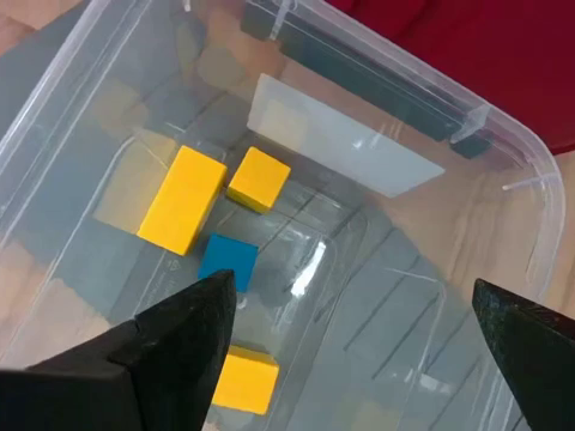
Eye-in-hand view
1. Tell me the along-axis distance from the gripper's tips to the yellow cube at pixel (260, 175).
A. 29.4 cm
B. 7.5 cm
C. 14.9 cm
D. 3.8 cm
C. 14.9 cm
2. If the gripper moves 30 cm in the direction it points, is it still short of the blue block, or not?
A. Yes
B. No
B. No
3. Follow the gripper's pointing line: does it get within 4 cm of the blue block?
A. Yes
B. No
B. No
4. How far ahead of the fingertips, along the approach axis, is the yellow bar at pixel (175, 217)?
A. 25.7 cm
B. 5.9 cm
C. 12.3 cm
C. 12.3 cm
